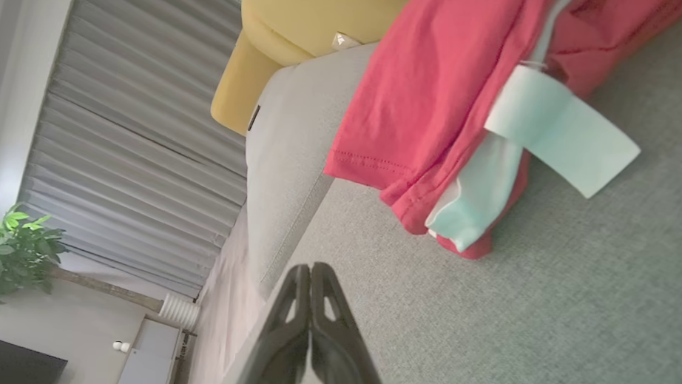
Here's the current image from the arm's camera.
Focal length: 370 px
Query: Check if the point at [1, 254] is closer to camera than the point at [166, 209].
a: Yes b: No
Result: a
Query: farther from camera: the point at [292, 86] than the point at [528, 288]?
a: No b: Yes
Result: b
Query: What's the distance to the point at [401, 85] from the camera position?
a: 0.15 m b: 0.21 m
Result: b
Query: Is the point at [115, 334] further back in the scene than the point at [628, 291]?
a: Yes b: No
Result: a
Query: Measure the point at [292, 86] to the point at [628, 291], straight line.
a: 8.97 m b: 2.50 m c: 1.32 m d: 4.73 m
Result: c
Query: how far the point at [166, 209] from the point at [528, 288]
a: 4.14 m b: 2.62 m
Result: a
